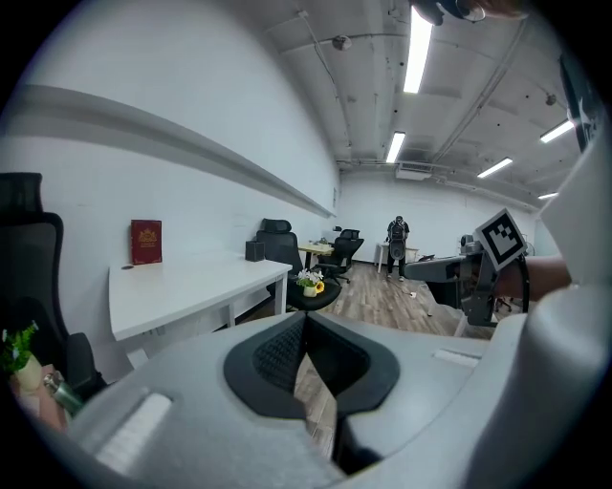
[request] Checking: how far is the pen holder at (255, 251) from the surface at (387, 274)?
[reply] approx 11.0 ft
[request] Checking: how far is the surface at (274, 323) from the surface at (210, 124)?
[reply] approx 3.5 ft
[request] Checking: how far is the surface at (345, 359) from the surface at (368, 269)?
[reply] approx 13.5 ft
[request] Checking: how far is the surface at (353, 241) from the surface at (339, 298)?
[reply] approx 2.9 ft
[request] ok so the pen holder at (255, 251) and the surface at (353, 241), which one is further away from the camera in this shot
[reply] The surface at (353, 241), I'd say.
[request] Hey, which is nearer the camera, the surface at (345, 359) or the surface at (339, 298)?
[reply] That would be the surface at (345, 359).
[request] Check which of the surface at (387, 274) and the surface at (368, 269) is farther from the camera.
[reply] The surface at (368, 269) sits farther back.
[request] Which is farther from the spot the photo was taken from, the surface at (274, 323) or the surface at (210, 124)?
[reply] The surface at (210, 124) lies farther out.
